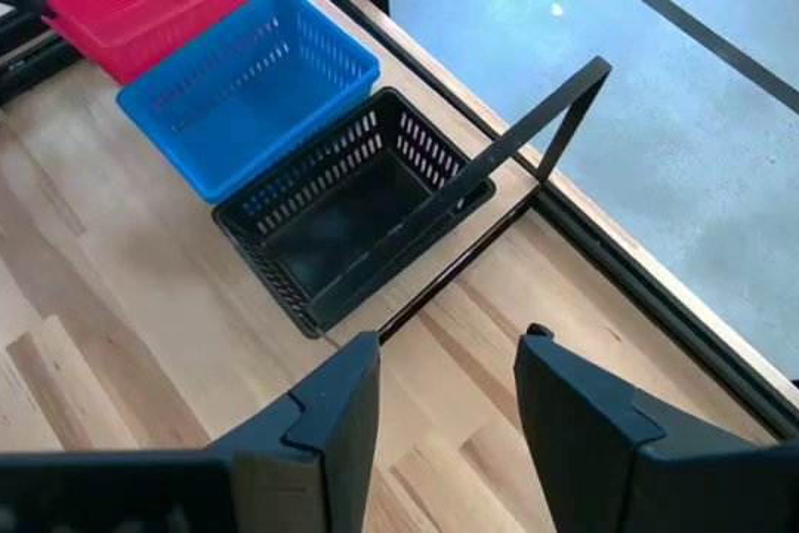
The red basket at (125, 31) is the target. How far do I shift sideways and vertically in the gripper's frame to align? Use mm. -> Left by 228 millimetres, up by 97 millimetres.
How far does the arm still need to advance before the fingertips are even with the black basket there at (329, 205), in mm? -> 272 millimetres.
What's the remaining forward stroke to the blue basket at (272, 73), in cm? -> 35.0 centimetres.
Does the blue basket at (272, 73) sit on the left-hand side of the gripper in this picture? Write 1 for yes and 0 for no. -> 1
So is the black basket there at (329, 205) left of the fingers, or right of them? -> Left.
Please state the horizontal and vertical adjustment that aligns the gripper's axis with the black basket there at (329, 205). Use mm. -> Left by 72 millimetres, down by 30 millimetres.
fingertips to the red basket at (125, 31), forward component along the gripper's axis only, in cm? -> 30.7 centimetres.
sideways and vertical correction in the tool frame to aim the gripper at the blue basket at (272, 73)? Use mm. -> Left by 128 millimetres, up by 68 millimetres.
